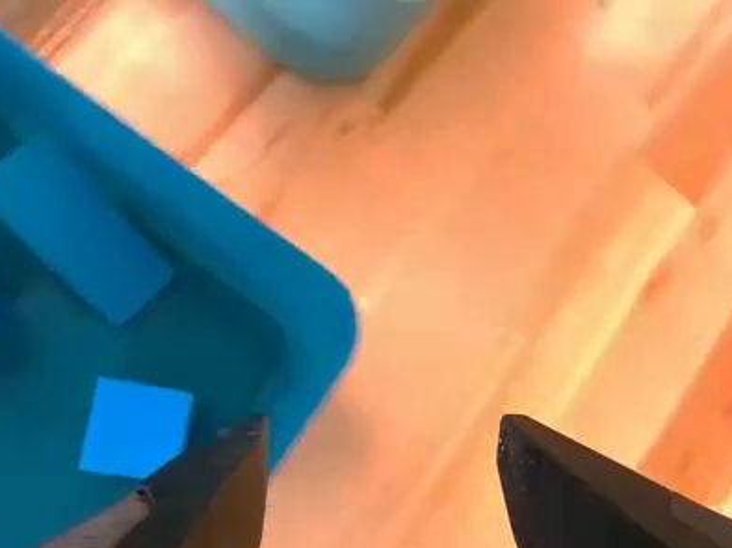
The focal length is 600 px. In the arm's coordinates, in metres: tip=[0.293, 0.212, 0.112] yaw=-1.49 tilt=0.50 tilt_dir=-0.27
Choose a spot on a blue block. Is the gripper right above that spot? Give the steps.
Blue block: at (32, 188)
Where the gripper would land: (309, 427)
Error right in the picture ≈ -0.095 m
Error up in the picture ≈ 0.079 m
Picture right, in the arm's axes = (cos(yaw), sin(yaw)) = (cos(-1.49), sin(-1.49)) = (0.081, -0.997)
Picture up, in the arm's axes = (-sin(yaw), cos(yaw)) = (0.997, 0.081)
Move = error right × picture right + error up × picture up = -0.095 × (0.081, -0.997) + 0.079 × (0.997, 0.081) = (0.071, 0.101) m
New position = tip + move = (0.293, 0.212) + (0.071, 0.101) = (0.364, 0.313) m
Distance to move = √(0.071² + 0.101²) = 0.123 m
Lined up (within 0.02 m)? 0.123 ≥ 0.02, so no
